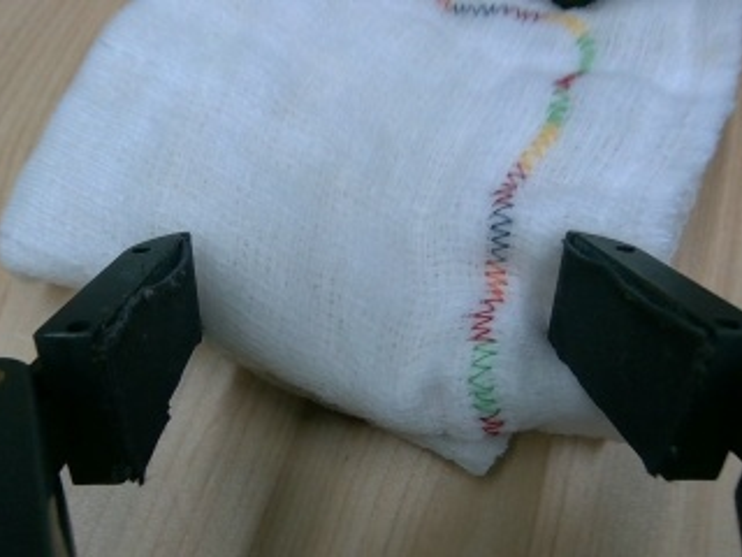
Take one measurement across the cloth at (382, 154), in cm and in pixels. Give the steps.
True span ≈ 12.2 cm
Edges: (91, 49), (666, 257)
Span in pixels = √((666 - 91)² + (257 - 49)²) = 611 px
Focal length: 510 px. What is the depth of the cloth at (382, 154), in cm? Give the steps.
Distance = focal length × true span / span in pixels = 510 × 12.2 / 611 = 10.2 cm
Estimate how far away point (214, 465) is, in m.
0.11
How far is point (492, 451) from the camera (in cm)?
10.1
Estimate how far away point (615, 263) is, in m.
0.08
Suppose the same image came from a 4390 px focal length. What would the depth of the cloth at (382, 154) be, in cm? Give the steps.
Distance = focal length × true span / span in pixels = 4390 × 12.2 / 611 = 87.7 cm
